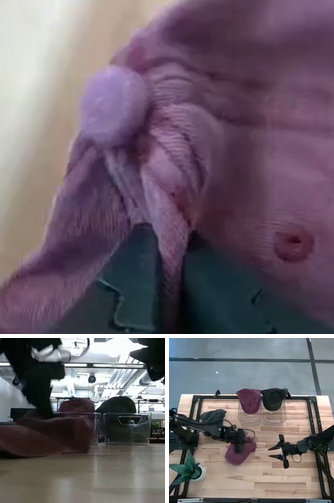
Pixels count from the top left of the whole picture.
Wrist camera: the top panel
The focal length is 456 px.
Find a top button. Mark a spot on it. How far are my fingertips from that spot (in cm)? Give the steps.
Where the fingertips would meet: pixel (176, 251), depth ≈ 11.0 cm
Top button: pixel (112, 104), depth ≈ 11.5 cm
Forward = object depth - fingertip depth = 11.5 - 11.0 = 0.5 cm
Right of the fingertips ≈ -1.5 cm
Down from the fingertips ≈ -3.6 cm
Distance = √(forward² + right² + down²) = √(0.5² + (-1.5)² + (-3.6)²) = 3.9 cm
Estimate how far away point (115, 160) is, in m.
0.116
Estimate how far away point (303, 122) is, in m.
0.138
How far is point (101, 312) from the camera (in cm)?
6.6
